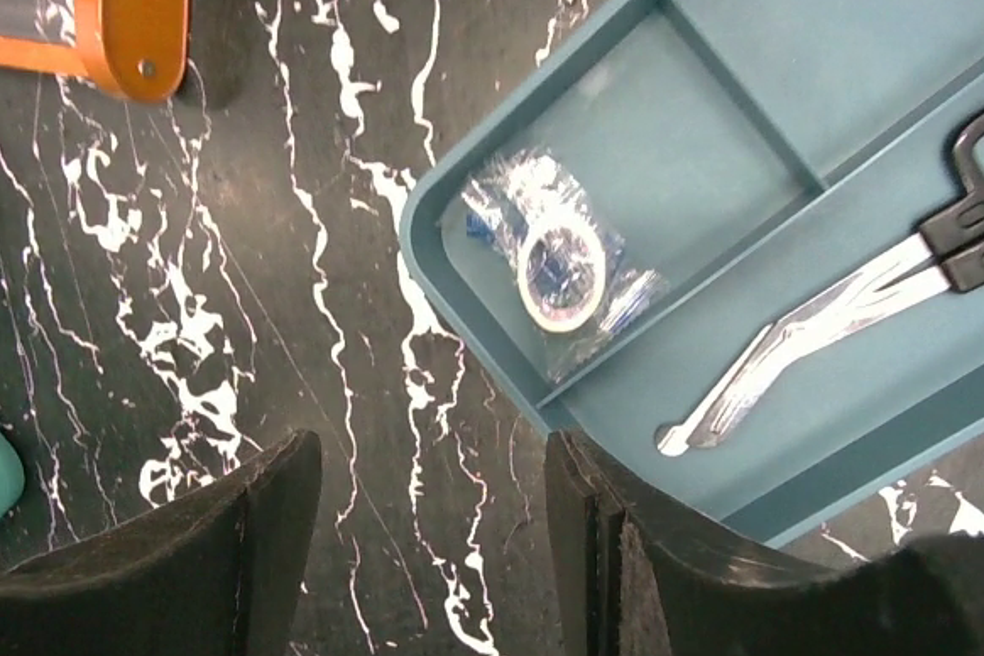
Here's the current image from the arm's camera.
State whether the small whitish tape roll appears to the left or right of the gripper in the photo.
Right.
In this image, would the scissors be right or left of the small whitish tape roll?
Right.
